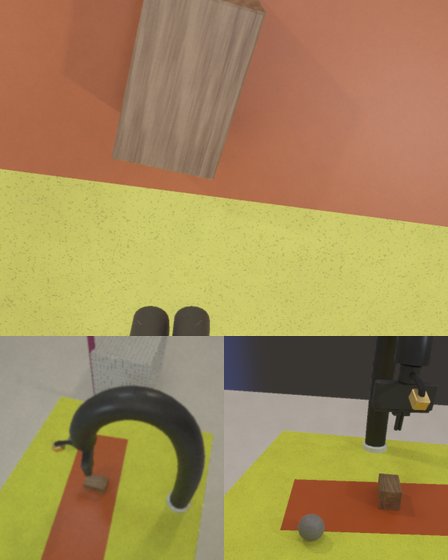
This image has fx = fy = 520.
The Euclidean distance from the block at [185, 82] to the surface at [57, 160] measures 120 millimetres.
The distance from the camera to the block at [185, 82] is 245 millimetres.
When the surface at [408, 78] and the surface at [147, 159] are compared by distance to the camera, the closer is the surface at [147, 159].
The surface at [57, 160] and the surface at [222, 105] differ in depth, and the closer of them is the surface at [222, 105].
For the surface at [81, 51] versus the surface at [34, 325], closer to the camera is the surface at [81, 51].
